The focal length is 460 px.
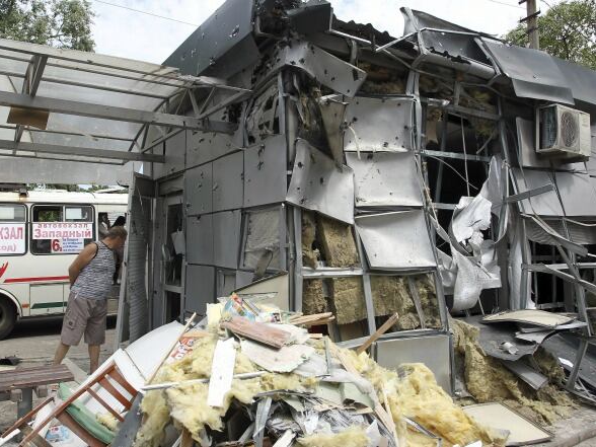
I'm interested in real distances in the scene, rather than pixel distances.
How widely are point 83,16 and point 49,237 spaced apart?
802cm

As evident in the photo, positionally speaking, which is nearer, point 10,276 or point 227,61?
point 227,61

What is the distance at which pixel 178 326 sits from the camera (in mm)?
3997

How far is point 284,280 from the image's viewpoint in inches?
151

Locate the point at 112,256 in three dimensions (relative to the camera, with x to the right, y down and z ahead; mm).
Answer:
(-2190, 393, 5351)

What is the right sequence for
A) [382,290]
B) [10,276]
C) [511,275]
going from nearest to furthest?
1. [382,290]
2. [511,275]
3. [10,276]

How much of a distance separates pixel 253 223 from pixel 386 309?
1.52 m

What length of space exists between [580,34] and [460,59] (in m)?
10.9

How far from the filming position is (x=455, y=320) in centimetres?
484

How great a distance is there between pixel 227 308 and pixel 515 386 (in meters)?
3.04

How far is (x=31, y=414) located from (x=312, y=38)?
3.72m

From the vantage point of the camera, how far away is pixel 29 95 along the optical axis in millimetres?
3883

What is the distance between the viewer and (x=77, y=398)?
3.08 metres

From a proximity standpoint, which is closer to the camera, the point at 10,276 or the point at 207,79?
the point at 207,79

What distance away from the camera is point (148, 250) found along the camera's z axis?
7.18 m

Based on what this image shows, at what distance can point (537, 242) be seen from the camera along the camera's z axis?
18.5 ft

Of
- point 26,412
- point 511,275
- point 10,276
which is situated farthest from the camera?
point 10,276

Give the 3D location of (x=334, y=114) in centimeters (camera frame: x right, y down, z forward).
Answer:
(31, -93, 390)

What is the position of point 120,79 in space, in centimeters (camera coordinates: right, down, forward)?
(-175, -142, 447)

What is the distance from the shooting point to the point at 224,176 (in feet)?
16.5

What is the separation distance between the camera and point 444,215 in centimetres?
656

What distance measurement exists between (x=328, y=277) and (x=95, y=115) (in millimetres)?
2593

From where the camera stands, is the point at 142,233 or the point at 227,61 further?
the point at 142,233
